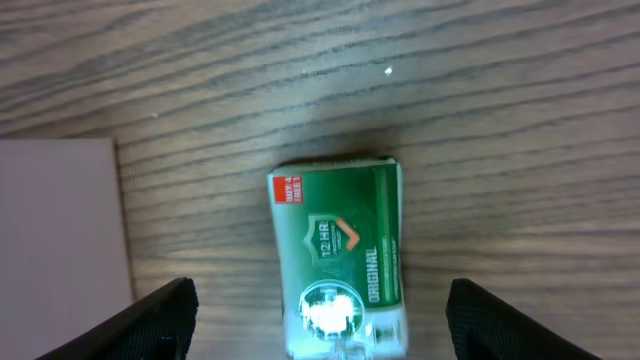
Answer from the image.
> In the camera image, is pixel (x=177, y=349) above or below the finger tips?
below
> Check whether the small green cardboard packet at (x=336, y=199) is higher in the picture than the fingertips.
yes
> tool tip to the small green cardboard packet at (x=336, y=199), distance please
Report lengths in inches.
roughly 1.7 inches
